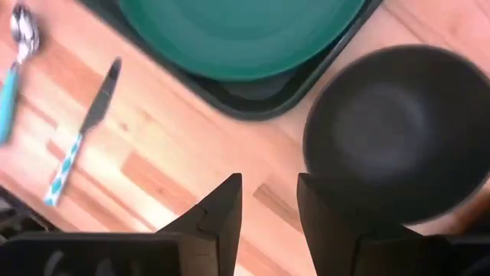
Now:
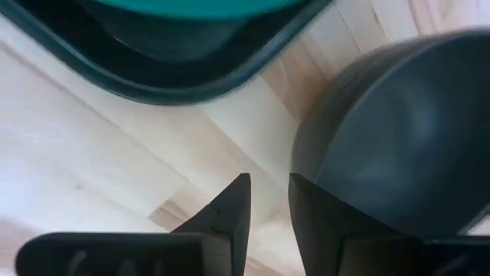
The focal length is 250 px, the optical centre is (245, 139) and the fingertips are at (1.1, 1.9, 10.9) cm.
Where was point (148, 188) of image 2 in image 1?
[251, 174]
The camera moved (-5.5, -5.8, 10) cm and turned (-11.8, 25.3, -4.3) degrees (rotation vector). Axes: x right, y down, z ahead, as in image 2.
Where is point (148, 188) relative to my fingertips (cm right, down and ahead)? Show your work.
Match in image 1: (251, 174)
Lens distortion: small
With the camera's turn undone = (251, 174) rotated by (11.8, -25.3, 4.3) degrees = (133, 118)
Parallax in y = 118 - 188 = -70 px
Pixels from centre = 118 - 139 = -21 px
Depth = (focal length × move down - pixels from centre × move ahead) / parallax = (250 × (-5.8) - (-21) × 10) / (-70) = (-1450 - (-210)) / (-70) = -1240 / (-70) = 17.7 cm
Right of the camera = (x - centre x) × depth / focal length = (148 - 245) × 17.7 / 250 = -6.9 cm
Down from the camera = (y - centre y) × depth / focal length = (188 - 139) × 17.7 / 250 = 3.5 cm
Offset = (right, down, depth) - fingertips = (-6.9, 3.5, 17.7) - (1.1, 1.9, 10.9) = (-8.0, 1.6, 6.8) cm
If I closed now, would that point be between the fingertips? no
